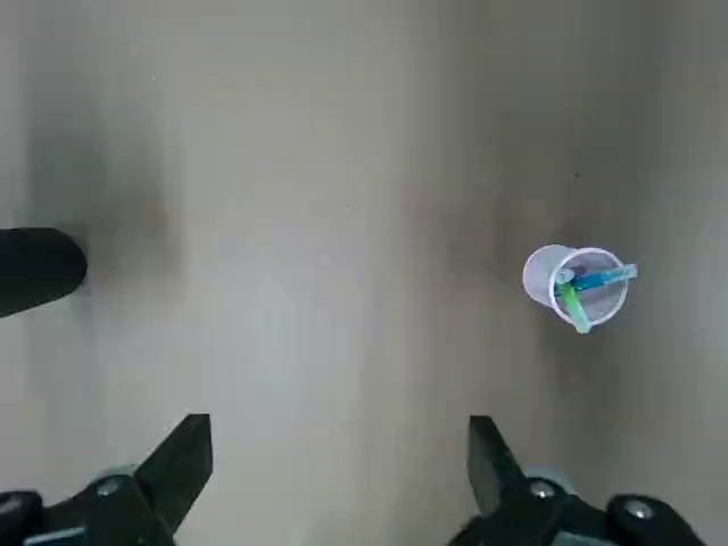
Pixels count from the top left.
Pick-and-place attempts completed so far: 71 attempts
Q: Range to the surface at (167, 196), in cm? Return JSON.
A: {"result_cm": 56.5}
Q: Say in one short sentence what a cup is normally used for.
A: It is normally used for holding drinks or small items.
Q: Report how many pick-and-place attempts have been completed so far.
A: 71 attempts
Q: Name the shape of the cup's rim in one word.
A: Round
Q: Are the camera and the green pen at (576, 311) separated by more than 90 centimeters? Return JSON.
A: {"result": false}
Q: Am I right that the surface at (304, 54) is closer to the camera than the surface at (129, 510), or not? Return JSON.
A: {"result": false}
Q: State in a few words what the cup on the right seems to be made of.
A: Seemingly plastic
Q: Work out how far the blue pen at (594, 276) is from the camera's viewpoint. In cm, please. Return JSON.
A: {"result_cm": 50.5}
